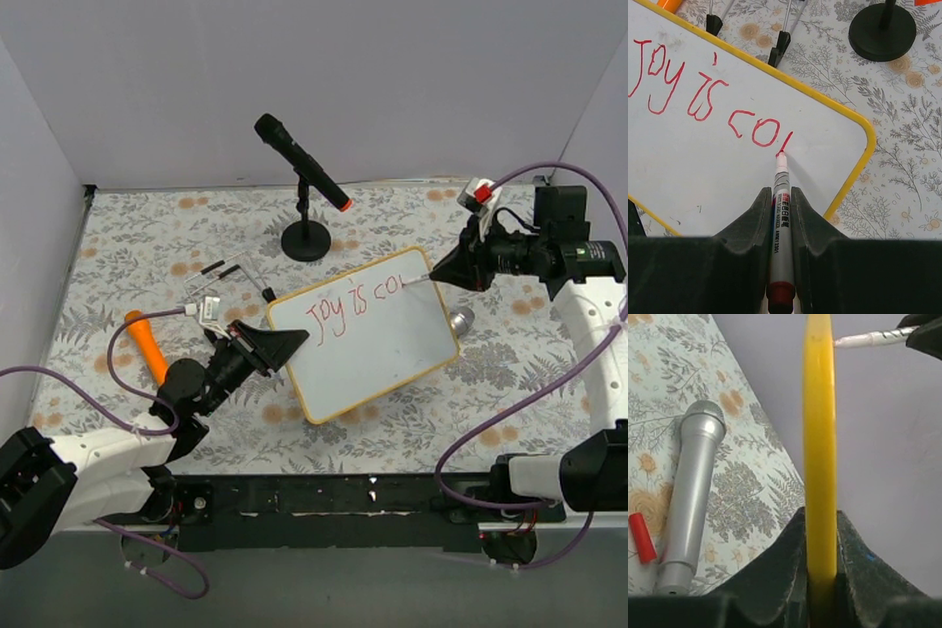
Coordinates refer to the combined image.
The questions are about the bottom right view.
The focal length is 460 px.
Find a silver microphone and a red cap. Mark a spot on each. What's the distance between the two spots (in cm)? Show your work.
Silver microphone: at (686, 500), depth ≈ 41.0 cm
Red cap: at (641, 537), depth ≈ 36.6 cm
Offset across the image ≈ 3.5 cm
Depth offset = 41.0 − 36.6 = 4.4 cm
Distance = √(offset across the image² + depth offset²) = √(3.5² + 4.4²) = 5.6 cm
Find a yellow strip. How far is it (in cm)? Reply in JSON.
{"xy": [820, 399], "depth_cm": 8.6}
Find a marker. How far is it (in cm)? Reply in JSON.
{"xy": [869, 339], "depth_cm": 31.6}
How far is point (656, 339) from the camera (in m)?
0.56
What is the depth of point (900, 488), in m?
0.74
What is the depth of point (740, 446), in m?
0.62
